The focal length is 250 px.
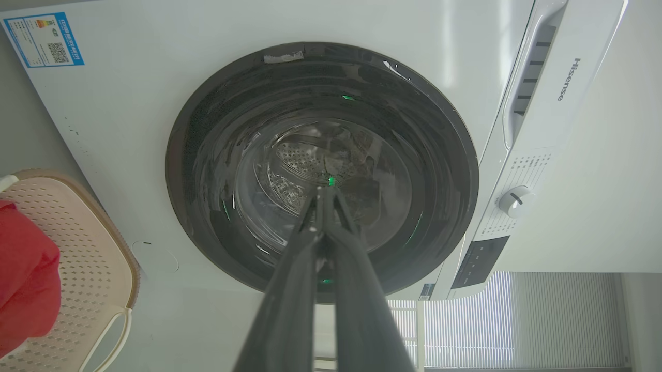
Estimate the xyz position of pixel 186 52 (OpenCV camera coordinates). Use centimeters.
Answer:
(-19.6, -17.2, 34.0)

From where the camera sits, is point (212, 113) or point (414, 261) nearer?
point (212, 113)

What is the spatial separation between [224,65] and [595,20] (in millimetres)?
476

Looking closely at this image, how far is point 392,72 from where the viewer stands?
0.312 metres

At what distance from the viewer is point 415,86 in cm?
31.9

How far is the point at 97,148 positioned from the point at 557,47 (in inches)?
28.62

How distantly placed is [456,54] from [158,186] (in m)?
0.537

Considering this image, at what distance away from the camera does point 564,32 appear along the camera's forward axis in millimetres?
302

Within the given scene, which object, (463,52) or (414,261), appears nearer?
(463,52)

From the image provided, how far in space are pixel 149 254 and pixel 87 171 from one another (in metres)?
0.228

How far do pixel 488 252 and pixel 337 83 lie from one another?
0.497 meters

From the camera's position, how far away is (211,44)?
332mm

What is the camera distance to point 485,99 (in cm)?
35.2

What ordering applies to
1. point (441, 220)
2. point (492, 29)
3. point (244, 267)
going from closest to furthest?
point (492, 29)
point (441, 220)
point (244, 267)

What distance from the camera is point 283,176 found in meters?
0.487

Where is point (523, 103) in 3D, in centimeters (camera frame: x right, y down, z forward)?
(27.6, -10.7, 35.4)

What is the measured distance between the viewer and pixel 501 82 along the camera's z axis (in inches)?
13.34

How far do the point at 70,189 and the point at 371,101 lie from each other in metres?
0.440

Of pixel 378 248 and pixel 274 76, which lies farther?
pixel 378 248

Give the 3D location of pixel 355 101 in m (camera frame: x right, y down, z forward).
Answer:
(0.034, -0.105, 0.343)

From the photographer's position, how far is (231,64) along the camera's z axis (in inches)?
12.39

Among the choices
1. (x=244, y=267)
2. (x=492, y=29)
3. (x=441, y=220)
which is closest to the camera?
(x=492, y=29)

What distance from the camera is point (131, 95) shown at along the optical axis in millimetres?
379
